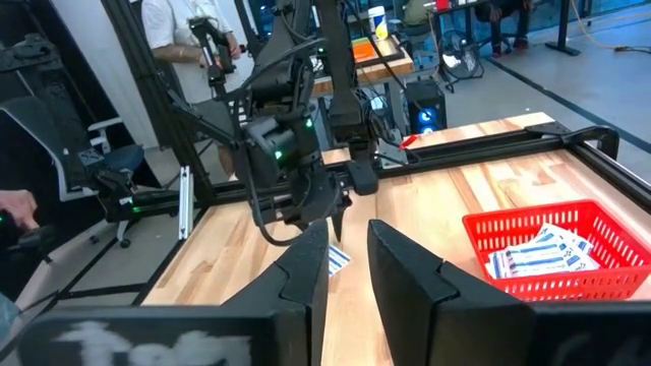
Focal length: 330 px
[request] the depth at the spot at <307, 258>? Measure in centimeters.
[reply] 7.6 cm
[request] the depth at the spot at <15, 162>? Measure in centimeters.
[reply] 242.1 cm
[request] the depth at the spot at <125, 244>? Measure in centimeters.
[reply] 244.5 cm
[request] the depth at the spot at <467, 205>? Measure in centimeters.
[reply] 53.0 cm
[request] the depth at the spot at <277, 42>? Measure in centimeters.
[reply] 43.1 cm
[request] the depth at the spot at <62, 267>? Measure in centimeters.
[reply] 243.6 cm
